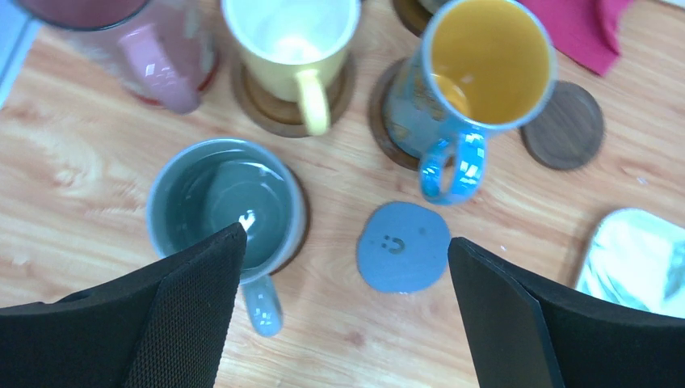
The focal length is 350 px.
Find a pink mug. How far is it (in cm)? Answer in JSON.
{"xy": [144, 36], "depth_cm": 19.4}
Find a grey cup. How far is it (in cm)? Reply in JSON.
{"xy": [224, 183], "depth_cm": 29.6}
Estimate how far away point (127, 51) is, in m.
0.194
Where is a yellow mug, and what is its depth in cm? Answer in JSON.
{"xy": [293, 34], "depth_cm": 28.2}
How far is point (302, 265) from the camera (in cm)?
30.7
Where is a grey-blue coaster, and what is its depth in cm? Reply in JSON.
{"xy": [403, 244], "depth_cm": 31.7}
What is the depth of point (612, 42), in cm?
33.6
